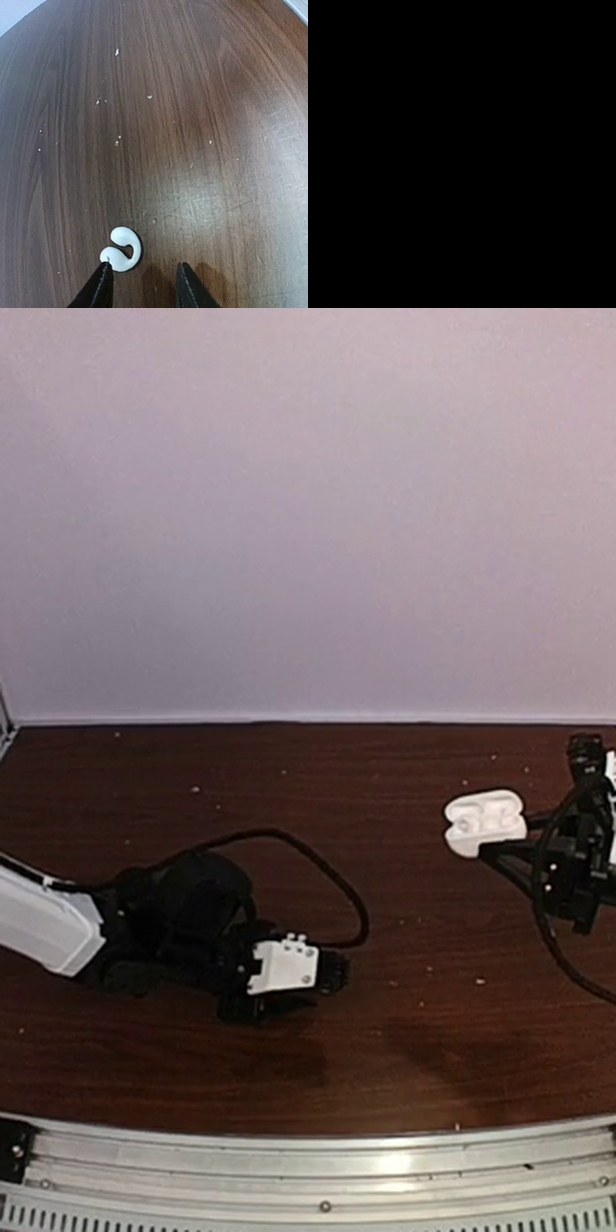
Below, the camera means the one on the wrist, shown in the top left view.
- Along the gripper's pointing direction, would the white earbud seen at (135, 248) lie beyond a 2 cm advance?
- yes
